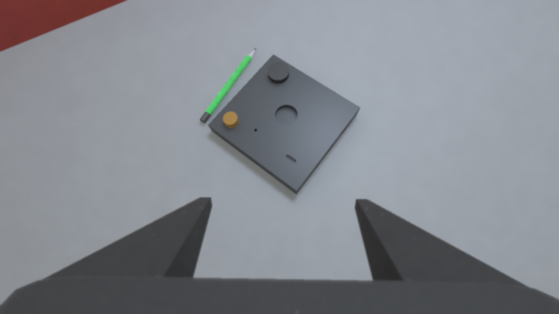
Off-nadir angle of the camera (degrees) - 19 deg
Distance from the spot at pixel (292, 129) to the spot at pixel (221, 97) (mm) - 120 mm
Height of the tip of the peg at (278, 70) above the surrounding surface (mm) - 9 mm
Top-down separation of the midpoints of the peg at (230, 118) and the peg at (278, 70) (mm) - 97 mm
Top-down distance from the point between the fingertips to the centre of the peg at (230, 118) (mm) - 163 mm
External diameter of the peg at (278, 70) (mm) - 30 mm
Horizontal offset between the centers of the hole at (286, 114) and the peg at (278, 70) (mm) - 65 mm
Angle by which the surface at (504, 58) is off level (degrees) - 0 deg
